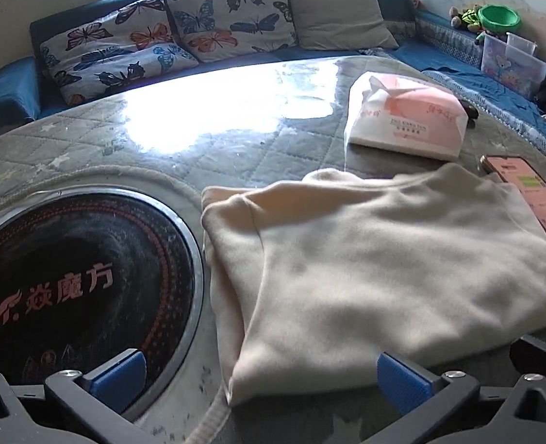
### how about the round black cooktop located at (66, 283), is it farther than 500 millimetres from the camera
no

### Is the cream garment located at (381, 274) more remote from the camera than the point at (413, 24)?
no

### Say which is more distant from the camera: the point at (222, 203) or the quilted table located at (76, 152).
the quilted table located at (76, 152)

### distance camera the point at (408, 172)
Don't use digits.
three hundred thirty-one millimetres

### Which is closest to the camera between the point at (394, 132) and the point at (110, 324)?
the point at (110, 324)

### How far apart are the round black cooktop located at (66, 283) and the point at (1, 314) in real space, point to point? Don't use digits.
sixty millimetres

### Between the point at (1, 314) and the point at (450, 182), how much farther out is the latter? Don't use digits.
sixty-five millimetres

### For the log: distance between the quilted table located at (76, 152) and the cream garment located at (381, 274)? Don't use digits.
three hundred thirty-six millimetres

